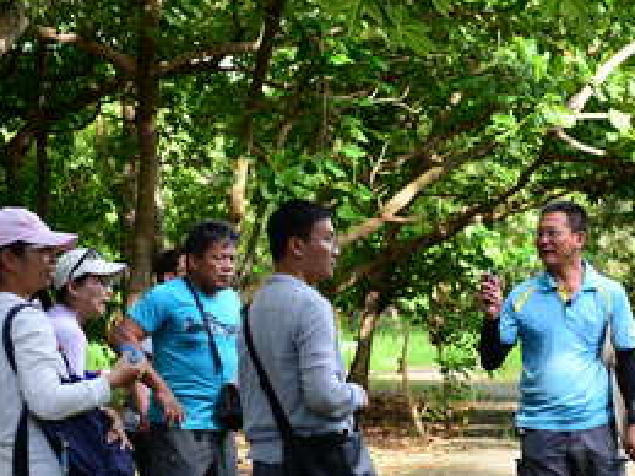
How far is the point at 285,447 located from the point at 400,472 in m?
10.3

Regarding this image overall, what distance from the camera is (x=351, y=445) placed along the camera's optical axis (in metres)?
5.59

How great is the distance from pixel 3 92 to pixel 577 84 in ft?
17.4

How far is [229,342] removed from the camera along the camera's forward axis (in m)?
7.80

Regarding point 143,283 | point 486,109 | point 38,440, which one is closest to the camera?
point 38,440

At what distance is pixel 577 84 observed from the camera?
44.7 ft

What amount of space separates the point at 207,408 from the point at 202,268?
2.33 ft

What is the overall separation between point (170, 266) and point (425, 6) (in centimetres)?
197

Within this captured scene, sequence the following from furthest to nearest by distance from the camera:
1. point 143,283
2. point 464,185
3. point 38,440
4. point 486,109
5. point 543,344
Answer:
point 464,185, point 486,109, point 143,283, point 543,344, point 38,440

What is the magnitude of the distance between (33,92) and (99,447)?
9.91 meters

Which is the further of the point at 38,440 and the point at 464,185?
the point at 464,185

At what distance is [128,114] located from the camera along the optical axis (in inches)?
658

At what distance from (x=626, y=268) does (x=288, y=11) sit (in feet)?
61.6

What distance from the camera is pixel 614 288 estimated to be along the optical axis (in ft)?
23.0

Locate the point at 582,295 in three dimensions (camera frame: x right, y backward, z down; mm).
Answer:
(1210, -6896, 263)

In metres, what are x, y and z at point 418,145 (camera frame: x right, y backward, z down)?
(1.03, -15.54, -0.94)

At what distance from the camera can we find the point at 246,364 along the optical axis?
577 centimetres

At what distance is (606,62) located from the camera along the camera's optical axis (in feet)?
45.5

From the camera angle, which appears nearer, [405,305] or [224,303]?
[224,303]

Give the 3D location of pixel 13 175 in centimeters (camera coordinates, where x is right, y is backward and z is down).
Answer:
(-280, -1419, -57)

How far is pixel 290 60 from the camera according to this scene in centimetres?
1452

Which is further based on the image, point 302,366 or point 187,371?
point 187,371

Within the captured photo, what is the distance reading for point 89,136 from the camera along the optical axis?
18.8m
